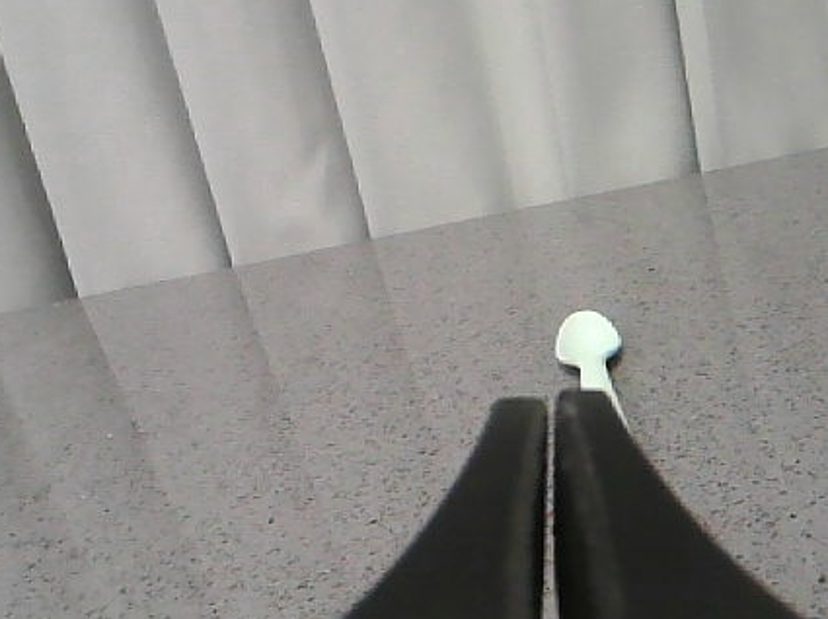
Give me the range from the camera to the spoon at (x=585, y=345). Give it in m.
Its depth is about 0.475 m.
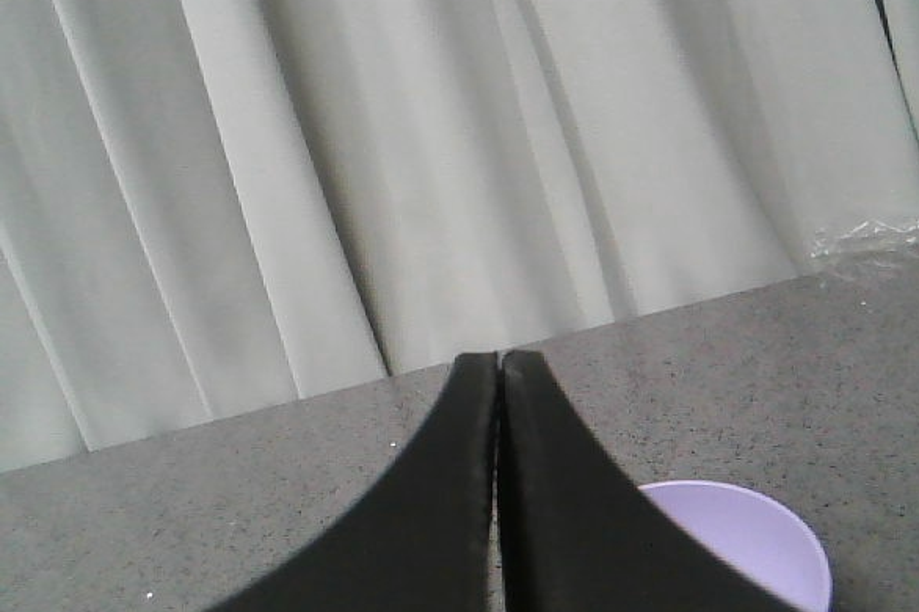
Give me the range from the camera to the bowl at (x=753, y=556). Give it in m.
Its depth is about 0.380 m.
